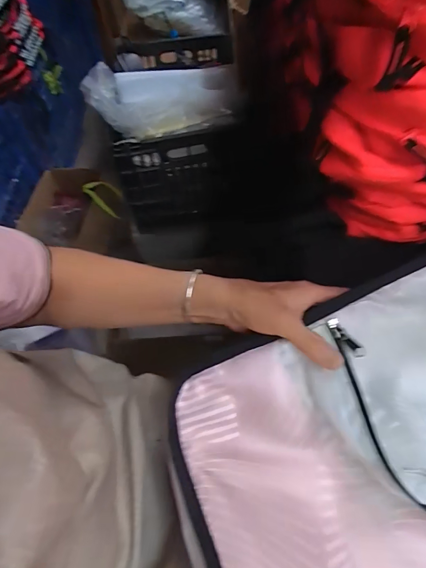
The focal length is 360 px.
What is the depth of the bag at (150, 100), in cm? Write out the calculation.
Endpoints: (83, 97), (239, 100)
Actual size ~ 32.7 cm
Apparent size = sqrt((239 - 83)**2 + (100 - 97)**2) = 156 px
Depth = focal length * actual size / apparent size = 360 * 32.7 / 156 = 75.5 cm
